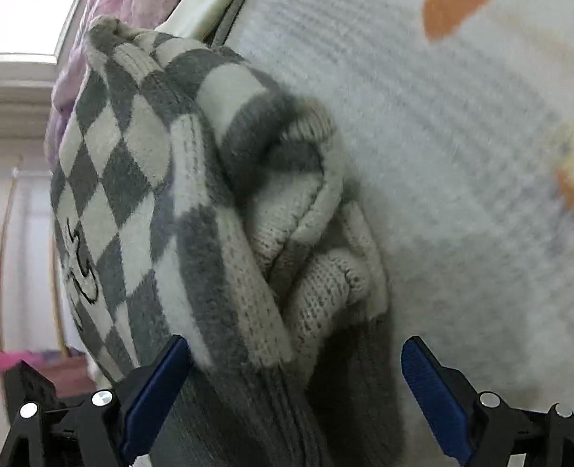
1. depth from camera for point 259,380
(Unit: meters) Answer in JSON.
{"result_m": 0.092}
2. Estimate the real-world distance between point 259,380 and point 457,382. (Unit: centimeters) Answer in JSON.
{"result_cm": 6.6}
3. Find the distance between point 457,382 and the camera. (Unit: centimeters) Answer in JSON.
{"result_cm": 7.1}
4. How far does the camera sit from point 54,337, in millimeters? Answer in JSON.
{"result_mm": 1557}
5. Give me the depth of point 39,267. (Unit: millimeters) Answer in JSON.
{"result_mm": 1769}
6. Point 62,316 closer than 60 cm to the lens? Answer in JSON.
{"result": false}
